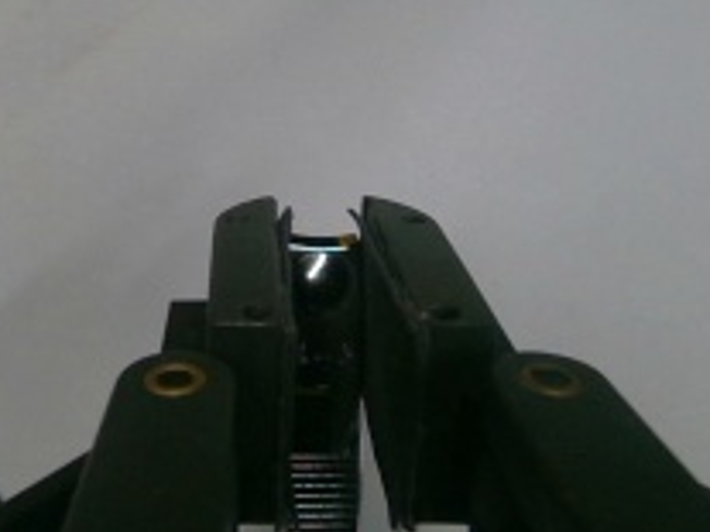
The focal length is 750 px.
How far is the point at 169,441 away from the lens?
2.46 inches

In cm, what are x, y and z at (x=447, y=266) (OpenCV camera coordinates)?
(1.0, 0.0, 8.7)

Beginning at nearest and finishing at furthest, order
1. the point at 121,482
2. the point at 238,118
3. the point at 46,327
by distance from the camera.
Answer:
1. the point at 121,482
2. the point at 46,327
3. the point at 238,118

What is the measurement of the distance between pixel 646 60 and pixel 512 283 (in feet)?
0.22

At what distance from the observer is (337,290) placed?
0.299 feet

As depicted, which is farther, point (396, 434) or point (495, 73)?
point (495, 73)

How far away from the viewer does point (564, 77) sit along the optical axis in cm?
17.5

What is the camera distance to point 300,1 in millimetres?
171

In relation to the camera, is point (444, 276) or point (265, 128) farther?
point (265, 128)

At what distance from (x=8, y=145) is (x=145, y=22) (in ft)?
0.14

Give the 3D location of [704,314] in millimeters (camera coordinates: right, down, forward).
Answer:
(68, 9, 158)

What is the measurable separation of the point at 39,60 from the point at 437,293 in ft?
0.38

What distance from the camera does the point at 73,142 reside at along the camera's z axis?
14.8cm

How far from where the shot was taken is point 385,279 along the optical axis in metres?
0.09

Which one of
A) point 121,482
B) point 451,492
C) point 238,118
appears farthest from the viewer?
point 238,118

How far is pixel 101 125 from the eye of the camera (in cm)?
15.1

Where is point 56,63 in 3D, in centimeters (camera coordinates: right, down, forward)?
(-6.6, -4.5, 15.5)

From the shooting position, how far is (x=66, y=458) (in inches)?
4.98

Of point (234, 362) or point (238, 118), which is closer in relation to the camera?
point (234, 362)

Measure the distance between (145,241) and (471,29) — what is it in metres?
0.09

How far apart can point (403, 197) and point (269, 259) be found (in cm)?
7.4

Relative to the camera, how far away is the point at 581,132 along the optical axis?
0.558ft

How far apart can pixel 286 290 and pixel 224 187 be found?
0.07m
